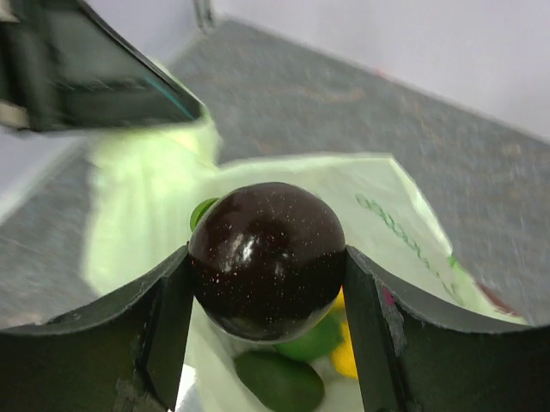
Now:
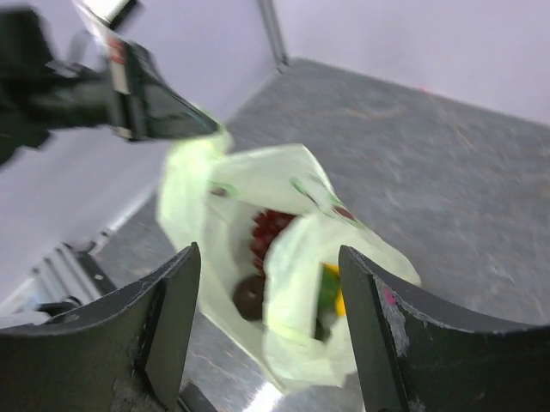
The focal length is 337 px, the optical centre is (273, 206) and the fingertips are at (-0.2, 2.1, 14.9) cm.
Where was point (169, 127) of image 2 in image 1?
[109, 105]
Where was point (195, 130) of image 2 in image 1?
[161, 113]
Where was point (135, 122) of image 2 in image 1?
[34, 91]
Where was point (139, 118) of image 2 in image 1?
[43, 82]
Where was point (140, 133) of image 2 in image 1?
[47, 115]
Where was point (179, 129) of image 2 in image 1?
[129, 110]
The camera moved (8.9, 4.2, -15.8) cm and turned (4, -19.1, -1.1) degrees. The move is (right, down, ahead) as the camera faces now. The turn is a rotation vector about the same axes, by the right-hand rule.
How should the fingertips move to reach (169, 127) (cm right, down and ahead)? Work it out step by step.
Same point in image 1: (109, 105)
Lens distortion: small
With the camera's turn undone = (109, 105) rotated by (-4, 19.1, 1.1) degrees = (236, 137)
Parallax in x = 236 - 169 = 67 px
Pixels from centre = 236 - 273 = -37 px
Depth = (focal length × move right - pixels from centre × move ahead) / parallax = (337 × 8.9 - (-37) × (-15.8)) / 67 = (2999.3 - 584.6) / 67 = 2414.7 / 67 = 36.0 cm
Right of the camera = (x - centre x) × depth / focal length = (169 - 273) × 36.0 / 337 = -11.1 cm
Down from the camera = (y - centre y) × depth / focal length = (127 - 206) × 36.0 / 337 = -8.4 cm
From the fingertips = (right, down, depth) - fingertips = (-11.1, -8.4, 36.0) - (-0.2, 2.1, 14.9) = (-10.9, -10.5, 21.1) cm
Is that point where the fingertips would close? no
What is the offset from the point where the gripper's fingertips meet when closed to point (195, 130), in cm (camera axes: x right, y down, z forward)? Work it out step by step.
Same point in image 1: (161, 113)
Lens distortion: small
With the camera's turn undone = (161, 113) rotated by (-4, 19.1, 1.1) degrees = (280, 141)
Parallax in x = 280 - 195 = 85 px
Pixels from centre = 280 - 273 = 7 px
Depth = (focal length × move right - pixels from centre × move ahead) / parallax = (337 × 8.9 - 7 × (-15.8)) / 85 = (2999.3 - (-110.6)) / 85 = 3109.9 / 85 = 36.6 cm
Right of the camera = (x - centre x) × depth / focal length = (195 - 273) × 36.6 / 337 = -8.5 cm
Down from the camera = (y - centre y) × depth / focal length = (130 - 206) × 36.6 / 337 = -8.3 cm
From the fingertips = (right, down, depth) - fingertips = (-8.5, -8.3, 36.6) - (-0.2, 2.1, 14.9) = (-8.3, -10.4, 21.7) cm
Is that point where the fingertips would close? no
